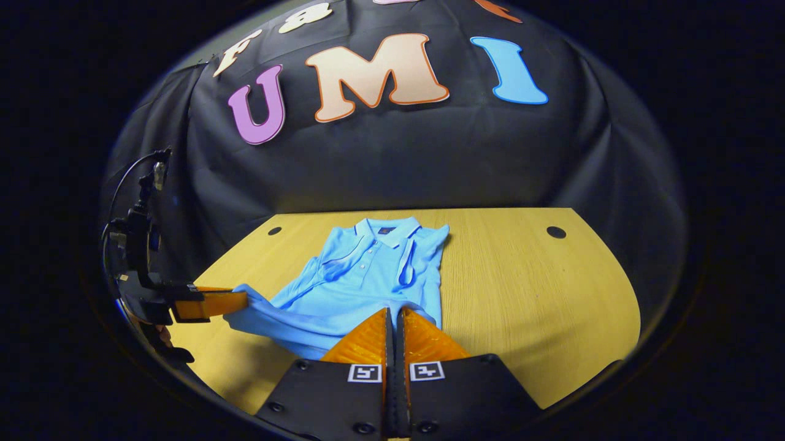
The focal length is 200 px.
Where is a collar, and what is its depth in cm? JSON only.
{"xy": [407, 225], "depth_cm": 47.6}
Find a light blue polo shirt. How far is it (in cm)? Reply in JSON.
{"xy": [371, 273], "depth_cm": 36.2}
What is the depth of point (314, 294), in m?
0.323
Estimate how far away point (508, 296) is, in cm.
26.0
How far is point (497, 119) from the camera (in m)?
0.365
